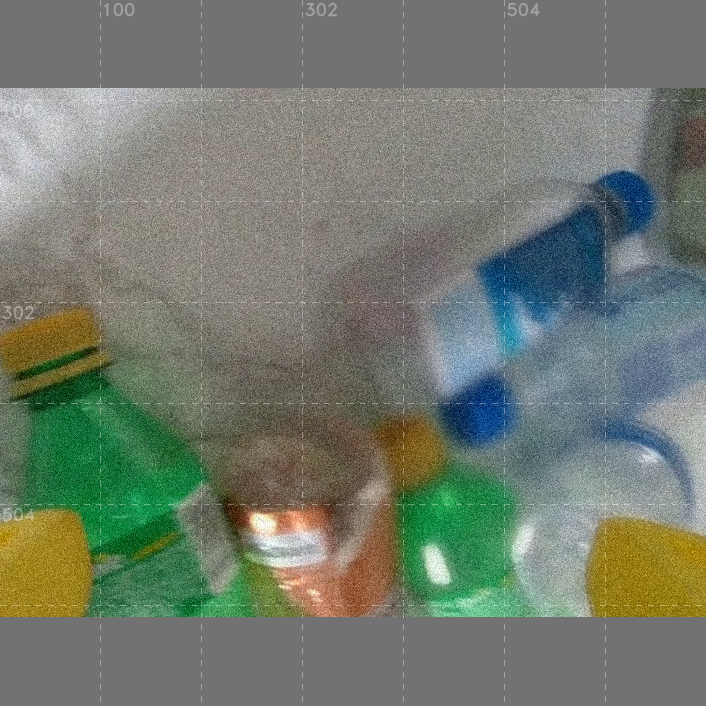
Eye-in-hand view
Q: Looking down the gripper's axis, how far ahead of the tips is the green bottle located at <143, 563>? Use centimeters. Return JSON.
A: {"result_cm": 6.0}
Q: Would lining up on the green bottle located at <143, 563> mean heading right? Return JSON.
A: {"result": false}
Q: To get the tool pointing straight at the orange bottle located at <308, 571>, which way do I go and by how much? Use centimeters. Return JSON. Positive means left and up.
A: {"left_cm": 1.0, "up_cm": -9.6}
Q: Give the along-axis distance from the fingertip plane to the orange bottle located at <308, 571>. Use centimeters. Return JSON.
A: {"result_cm": 7.9}
